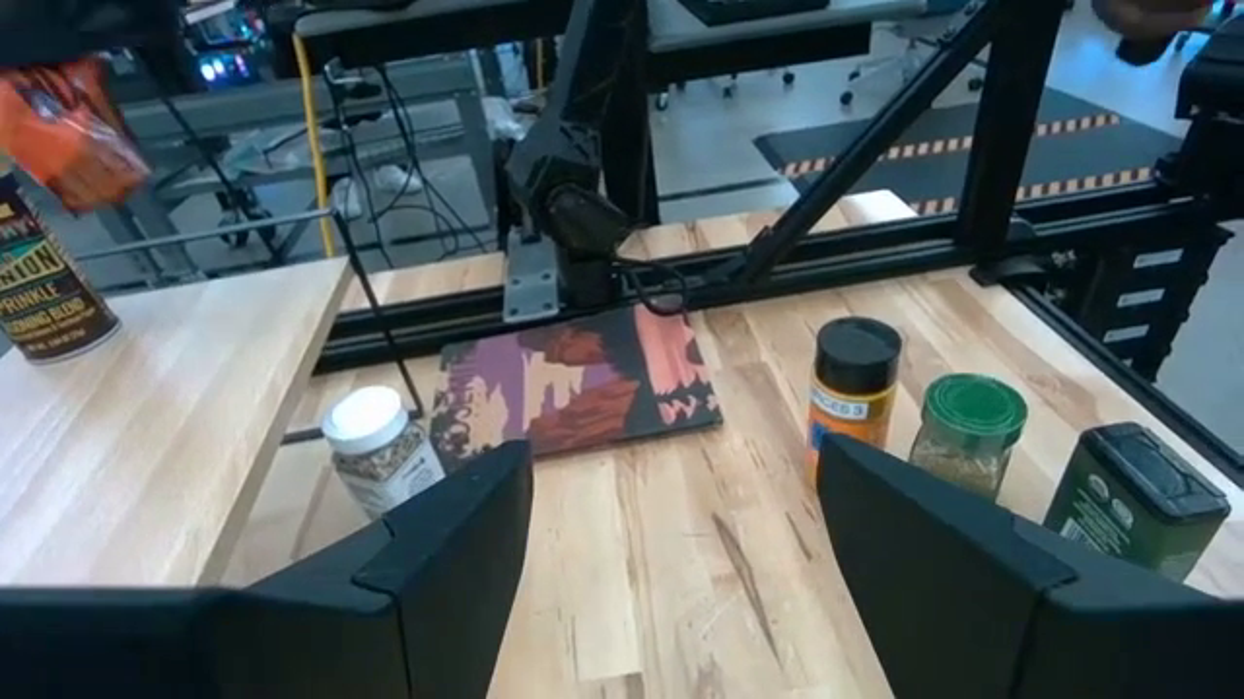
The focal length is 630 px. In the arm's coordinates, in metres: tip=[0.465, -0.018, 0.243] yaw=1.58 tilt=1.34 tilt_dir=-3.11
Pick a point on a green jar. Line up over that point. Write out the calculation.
Green jar: at (974, 416)
Spot straight below the gripper: below the image
Gap right in the image ≈ 0.136 m
Gap up in the image ≈ 0.149 m
Image right, in the arm's axes = (cos(yaw), sin(yaw)) = (cos(1.58), sin(1.58)) = (-0.009, 1.000)
Image up, in the arm's axes = (-sin(yaw), cos(yaw)) = (-1.000, -0.009)
Move = gap right * image right + gap up * image up = 0.136 * (-0.009, 1.000) + 0.149 * (-1.000, -0.009) = (-0.150, 0.135) m
Target = tip + move = (0.465, -0.018) + (-0.150, 0.135) = (0.315, 0.117) m
Distance to move = sqrt((-0.150)^2 + 0.135^2) = 0.202 m
Lined up to begin with (within 0.02 m)? 0.202 >= 0.02, so no
